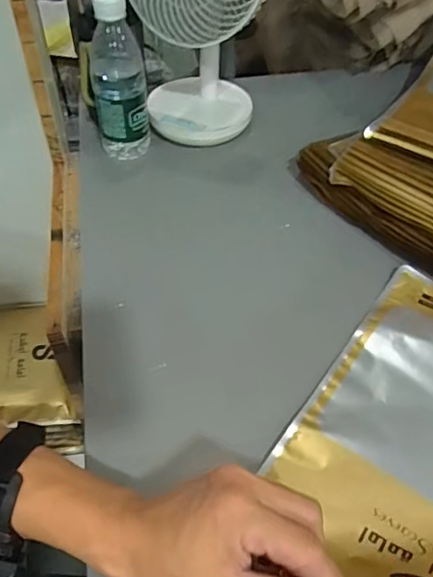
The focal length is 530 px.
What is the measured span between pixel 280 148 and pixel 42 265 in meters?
0.410

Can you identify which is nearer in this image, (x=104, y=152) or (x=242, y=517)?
(x=242, y=517)

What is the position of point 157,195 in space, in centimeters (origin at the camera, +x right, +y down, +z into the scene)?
(-7.2, -10.8, 63.3)

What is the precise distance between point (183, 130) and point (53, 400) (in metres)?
0.413

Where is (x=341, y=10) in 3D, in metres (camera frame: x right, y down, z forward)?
(0.157, -0.352, 0.703)

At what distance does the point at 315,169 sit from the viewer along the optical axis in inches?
23.51

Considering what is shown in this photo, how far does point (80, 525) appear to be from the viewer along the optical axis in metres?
0.298

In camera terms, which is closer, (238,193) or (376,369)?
(376,369)

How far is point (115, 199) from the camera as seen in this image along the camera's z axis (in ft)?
2.067

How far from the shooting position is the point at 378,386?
441 mm

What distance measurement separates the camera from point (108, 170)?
0.658 meters

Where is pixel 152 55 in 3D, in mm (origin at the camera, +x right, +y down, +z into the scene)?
(-126, -445, 1047)

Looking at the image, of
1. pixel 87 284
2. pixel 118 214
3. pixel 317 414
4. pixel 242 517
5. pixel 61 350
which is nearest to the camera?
pixel 242 517

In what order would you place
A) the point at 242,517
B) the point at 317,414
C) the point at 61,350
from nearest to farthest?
the point at 242,517
the point at 317,414
the point at 61,350

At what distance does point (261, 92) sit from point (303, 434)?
51.4cm

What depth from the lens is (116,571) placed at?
293mm

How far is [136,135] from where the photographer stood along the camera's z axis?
0.640m

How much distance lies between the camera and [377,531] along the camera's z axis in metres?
0.364

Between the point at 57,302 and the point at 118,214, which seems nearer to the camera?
the point at 57,302

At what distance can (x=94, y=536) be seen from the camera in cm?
29.6

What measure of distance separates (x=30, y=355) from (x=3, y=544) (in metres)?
0.504

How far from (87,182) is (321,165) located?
0.280 meters

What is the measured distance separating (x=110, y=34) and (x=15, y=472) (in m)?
0.476
